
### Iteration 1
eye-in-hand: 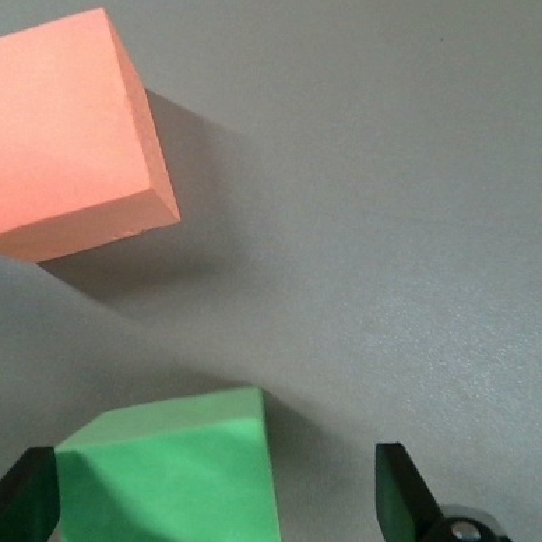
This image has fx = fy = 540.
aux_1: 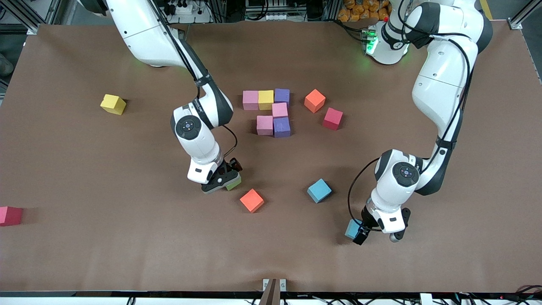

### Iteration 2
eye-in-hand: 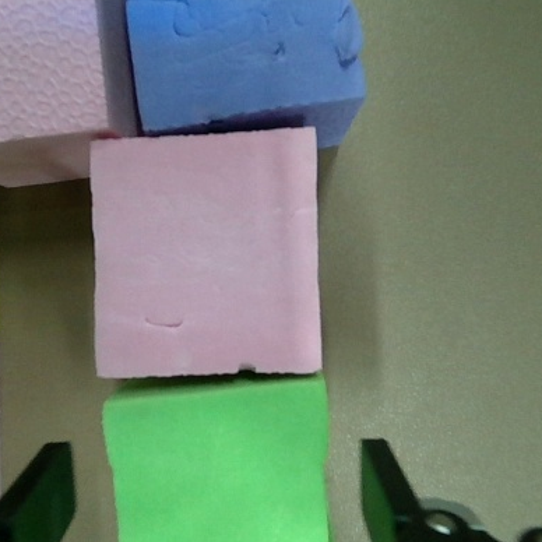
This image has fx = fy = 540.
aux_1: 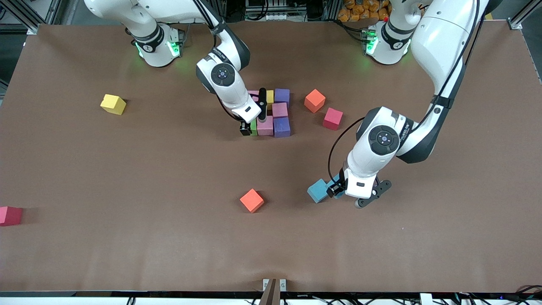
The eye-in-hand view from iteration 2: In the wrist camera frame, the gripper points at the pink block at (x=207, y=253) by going up.
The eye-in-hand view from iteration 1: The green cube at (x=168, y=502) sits 2.4 cm from the gripper's fingertips.
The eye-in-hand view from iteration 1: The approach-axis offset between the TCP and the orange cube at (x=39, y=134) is 0.9 cm.
